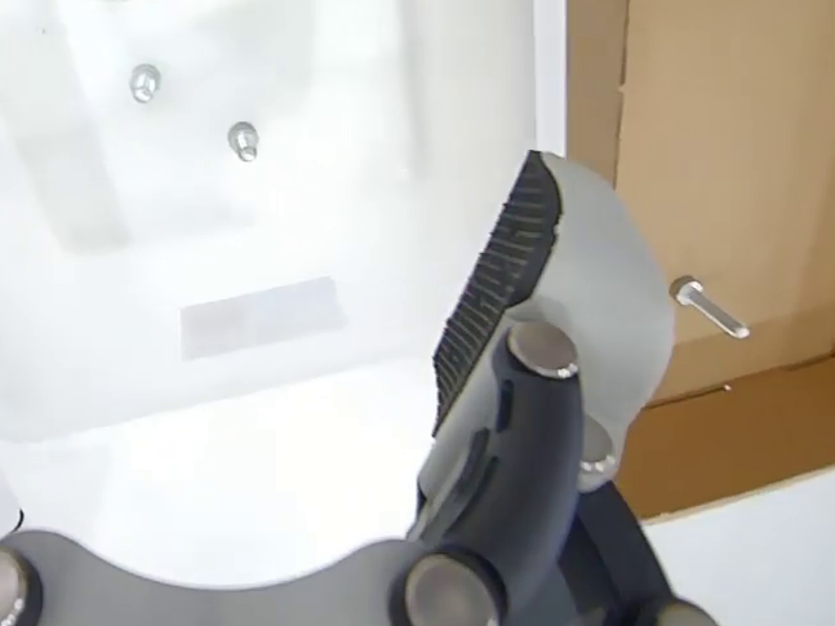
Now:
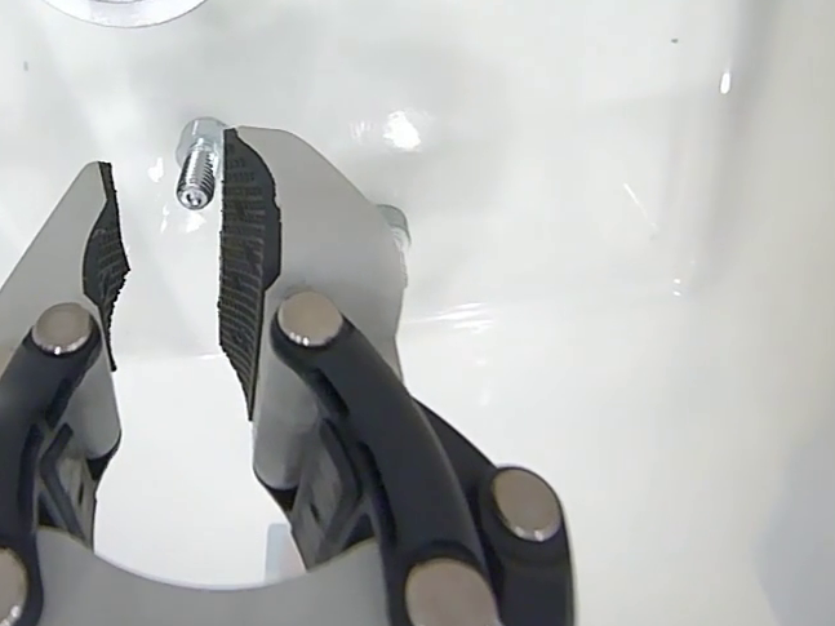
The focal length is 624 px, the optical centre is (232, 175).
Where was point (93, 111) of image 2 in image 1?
[81, 59]
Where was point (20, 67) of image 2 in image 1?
[42, 30]
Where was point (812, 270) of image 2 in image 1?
[476, 163]
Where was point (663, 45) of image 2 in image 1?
[372, 28]
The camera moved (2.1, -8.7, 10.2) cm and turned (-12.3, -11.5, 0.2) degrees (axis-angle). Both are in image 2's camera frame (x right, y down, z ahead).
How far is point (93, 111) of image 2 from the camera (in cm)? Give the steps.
Same point in image 1: (81, 59)
Lens distortion: small
Corrected for the turn = (81, 59) rotated by (12.3, 11.5, -0.2) degrees = (203, -82)
Disparity in y = -82 - 111 = -193 px
Pixels from centre = -82 - 175 = -257 px
Depth = (focal length * move down - pixels from centre * move ahead) / disparity = (624 * (-8.7) - (-257) * 10.2) / (-193) = (-5428.8 - (-2621.4)) / (-193) = -2807.4 / (-193) = 14.5 cm
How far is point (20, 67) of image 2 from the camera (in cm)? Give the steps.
Same point in image 1: (42, 30)
Lens distortion: small
Corrected for the turn = (42, 30) rotated by (12.3, 11.5, -0.2) degrees = (163, -111)
Disparity in y = -111 - 67 = -178 px
Pixels from centre = -111 - 175 = -286 px
Depth = (focal length * move down - pixels from centre * move ahead) / disparity = (624 * (-8.7) - (-286) * 10.2) / (-178) = (-5428.8 - (-2917.2)) / (-178) = -2511.6 / (-178) = 14.1 cm
